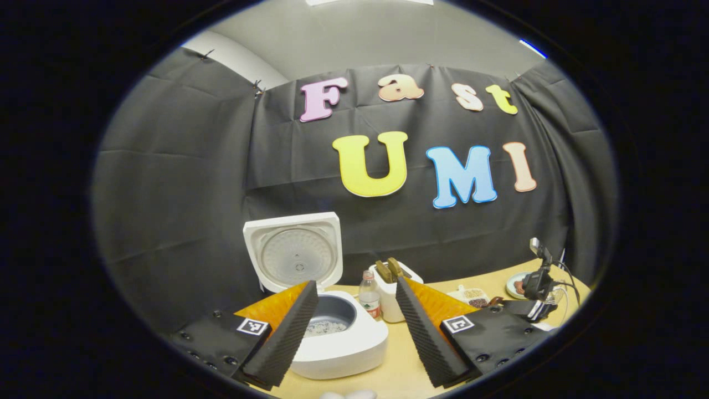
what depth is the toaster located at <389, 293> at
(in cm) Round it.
45 cm
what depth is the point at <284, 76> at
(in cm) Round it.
199 cm
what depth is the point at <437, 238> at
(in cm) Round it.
74 cm
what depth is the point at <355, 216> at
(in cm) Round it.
80 cm
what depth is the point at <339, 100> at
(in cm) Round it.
84 cm
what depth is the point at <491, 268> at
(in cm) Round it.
68 cm
